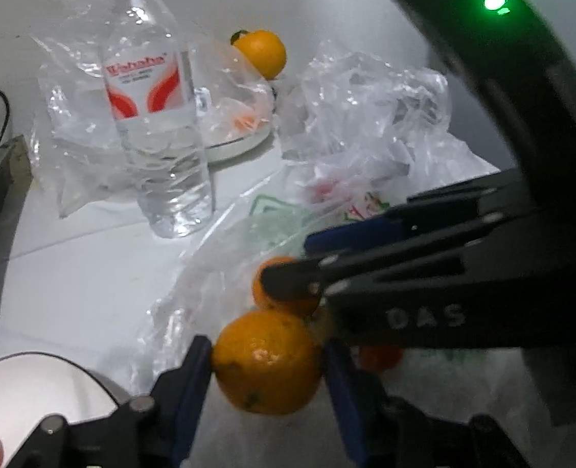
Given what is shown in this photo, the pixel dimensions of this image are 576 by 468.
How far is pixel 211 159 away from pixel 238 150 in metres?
0.032

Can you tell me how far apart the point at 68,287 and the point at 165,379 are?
0.627ft

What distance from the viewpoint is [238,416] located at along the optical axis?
0.138 meters

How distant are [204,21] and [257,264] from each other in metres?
0.492

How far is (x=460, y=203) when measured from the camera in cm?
12.8

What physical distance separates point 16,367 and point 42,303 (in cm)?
9.0

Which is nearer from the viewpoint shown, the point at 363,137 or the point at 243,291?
the point at 243,291

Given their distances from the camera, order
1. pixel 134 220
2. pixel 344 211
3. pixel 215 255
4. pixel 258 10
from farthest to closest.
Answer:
pixel 258 10
pixel 134 220
pixel 344 211
pixel 215 255

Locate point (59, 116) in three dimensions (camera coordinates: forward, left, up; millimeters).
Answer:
(229, 217, 122)

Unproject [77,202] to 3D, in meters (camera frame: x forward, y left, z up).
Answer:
(0.302, 0.240, 0.043)

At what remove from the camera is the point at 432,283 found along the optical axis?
67 millimetres

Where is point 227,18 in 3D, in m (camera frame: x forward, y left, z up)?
(0.471, 0.101, 0.401)

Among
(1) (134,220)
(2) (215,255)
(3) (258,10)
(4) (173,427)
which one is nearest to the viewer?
(4) (173,427)

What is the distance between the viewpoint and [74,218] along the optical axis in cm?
28.8

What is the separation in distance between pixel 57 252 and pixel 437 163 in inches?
14.63

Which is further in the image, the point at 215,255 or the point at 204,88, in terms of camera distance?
the point at 204,88

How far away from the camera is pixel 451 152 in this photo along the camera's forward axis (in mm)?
260

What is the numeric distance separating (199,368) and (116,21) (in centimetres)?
21.8

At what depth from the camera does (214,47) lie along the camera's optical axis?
301mm

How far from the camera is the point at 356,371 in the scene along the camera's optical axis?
9.2 centimetres

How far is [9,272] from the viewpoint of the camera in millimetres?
223

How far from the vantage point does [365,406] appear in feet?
0.248

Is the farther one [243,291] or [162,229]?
[162,229]
